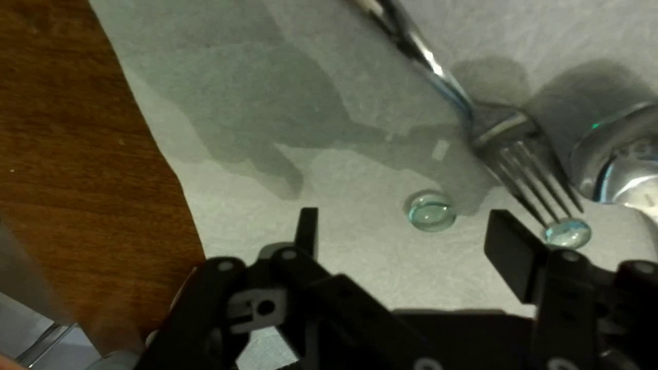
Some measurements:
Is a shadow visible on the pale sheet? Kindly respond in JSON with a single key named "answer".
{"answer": "yes"}
distance from camera to the point at (290, 58)? [centimetres]
14.1 centimeters
Which is closest to the camera between the napkin at pixel (360, 273) and the point at (428, 117)?
the point at (428, 117)
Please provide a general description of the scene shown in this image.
A black robotic gripper is positioned over a pale, paper-like sheet lying on a brown wood-grain surface. On the sheet are a fork, small clear glassy pieces, and a shiny rounded object that is partly out of view at the right. Shadows fall across the sheet.
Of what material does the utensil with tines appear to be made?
Shiny, silver-coloured metal
Please report the distance between the lens and the fork at pixel (506, 123). [centimetres]
14.6 centimeters
